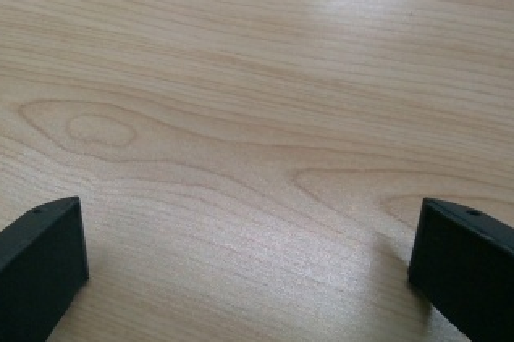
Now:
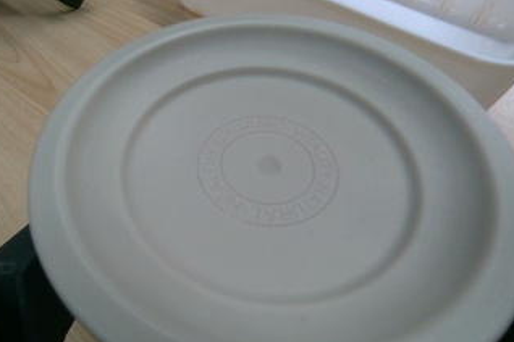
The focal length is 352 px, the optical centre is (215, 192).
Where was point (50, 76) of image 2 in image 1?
out of view
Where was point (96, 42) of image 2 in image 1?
out of view
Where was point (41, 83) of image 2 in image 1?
out of view
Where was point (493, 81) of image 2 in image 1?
out of view
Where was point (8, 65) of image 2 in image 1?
out of view
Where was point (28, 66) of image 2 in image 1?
out of view
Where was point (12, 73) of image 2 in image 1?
out of view
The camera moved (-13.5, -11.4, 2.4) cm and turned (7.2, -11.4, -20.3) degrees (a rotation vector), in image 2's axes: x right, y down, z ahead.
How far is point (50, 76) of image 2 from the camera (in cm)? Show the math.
Match in image 1: out of view, so can't triangulate
Estimated depth ~ 22.0 cm
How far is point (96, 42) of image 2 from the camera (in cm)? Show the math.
Match in image 1: out of view, so can't triangulate
Estimated depth ~ 24.0 cm
